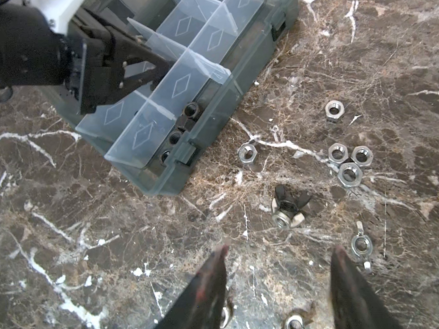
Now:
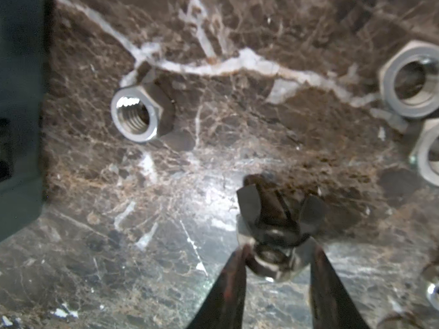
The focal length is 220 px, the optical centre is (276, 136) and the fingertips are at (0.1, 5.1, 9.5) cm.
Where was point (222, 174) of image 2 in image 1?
[269, 183]
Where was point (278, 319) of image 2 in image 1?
[279, 273]
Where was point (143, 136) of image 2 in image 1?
[247, 160]
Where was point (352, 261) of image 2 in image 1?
[319, 231]
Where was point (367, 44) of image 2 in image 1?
[325, 144]
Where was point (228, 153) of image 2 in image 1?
[274, 174]
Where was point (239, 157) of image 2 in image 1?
[278, 176]
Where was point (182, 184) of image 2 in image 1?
[251, 186]
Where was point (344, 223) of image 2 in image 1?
[317, 209]
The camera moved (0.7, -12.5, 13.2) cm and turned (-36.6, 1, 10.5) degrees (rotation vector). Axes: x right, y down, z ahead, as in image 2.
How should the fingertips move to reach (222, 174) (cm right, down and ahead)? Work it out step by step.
Match in image 1: (269, 183)
Lens distortion: small
With the camera's turn undone = (269, 183) rotated by (36.6, -1, -10.5) degrees = (260, 37)
Shift in y = 37 - 174 = -137 px
Pixels from centre = 37 - 136 = -99 px
Depth = (focal length · move down - pixels from centre · move ahead) / shift = (220 · (-12.5) - (-99) · 13.2) / (-137) = (-2750 - (-1306.8)) / (-137) = -1443.2 / (-137) = 10.5 cm
Right of the camera = (x - centre x) · depth / focal length = (222 - 276) · 10.5 / 220 = -2.6 cm
Down from the camera = (y - centre y) · depth / focal length = (174 - 136) · 10.5 / 220 = 1.8 cm
From the fingertips = (right, down, depth) - fingertips = (-2.6, 1.8, 10.5) - (0.1, 5.1, 9.5) = (-2.7, -3.3, 1.0) cm
Is that point where the fingertips would close? no
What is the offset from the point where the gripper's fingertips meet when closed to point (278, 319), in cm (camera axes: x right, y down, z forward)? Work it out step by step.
Match in image 1: (279, 273)
Lens distortion: small
With the camera's turn undone = (279, 273) rotated by (36.6, -1, -10.5) degrees = (284, 117)
Shift in y = 117 - 319 = -202 px
Pixels from centre = 117 - 136 = -19 px
Depth = (focal length · move down - pixels from centre · move ahead) / shift = (220 · (-12.5) - (-19) · 13.2) / (-202) = (-2750 - (-250.8)) / (-202) = -2499.2 / (-202) = 12.4 cm
Right of the camera ≈ 0.1 cm
Down from the camera ≈ 9.7 cm
From the fingertips = (right, down, depth) - fingertips = (0.1, 9.7, 12.4) - (0.1, 5.1, 9.5) = (0.0, 4.6, 2.9) cm
Is that point where the fingertips would close? no
